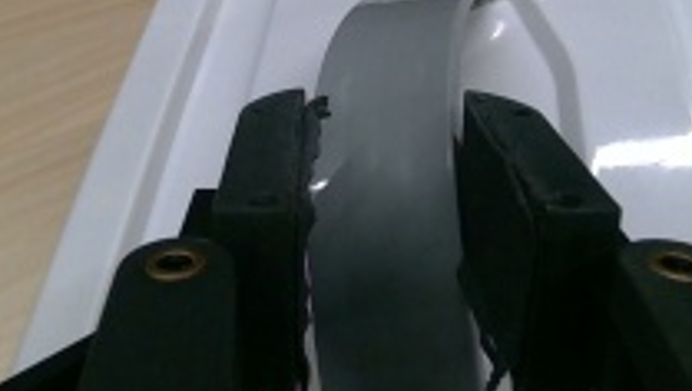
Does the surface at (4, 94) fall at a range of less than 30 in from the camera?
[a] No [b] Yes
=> [b]
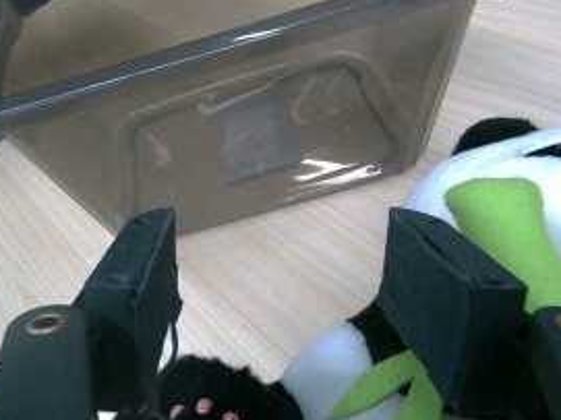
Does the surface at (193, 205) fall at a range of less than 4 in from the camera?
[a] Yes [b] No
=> [b]
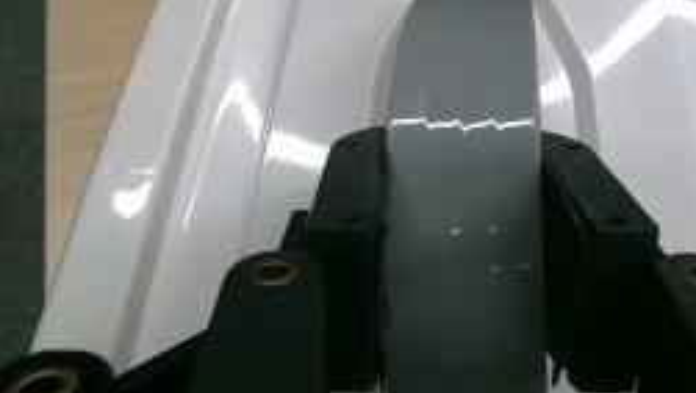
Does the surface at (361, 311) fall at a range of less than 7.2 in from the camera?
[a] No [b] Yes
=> [b]
